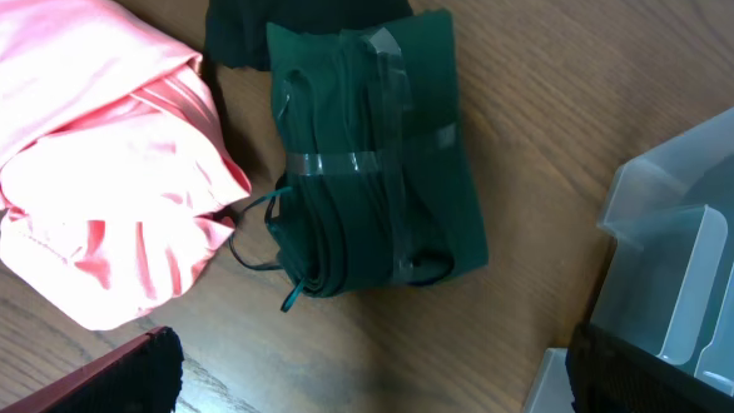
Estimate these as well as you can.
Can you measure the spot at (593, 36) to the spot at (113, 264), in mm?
405 mm
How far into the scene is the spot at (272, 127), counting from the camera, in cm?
28.5 cm
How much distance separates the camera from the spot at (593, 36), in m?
0.352 m
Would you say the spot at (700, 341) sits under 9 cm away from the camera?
No
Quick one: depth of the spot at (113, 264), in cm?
22.3 cm
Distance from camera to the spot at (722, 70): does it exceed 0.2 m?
Yes
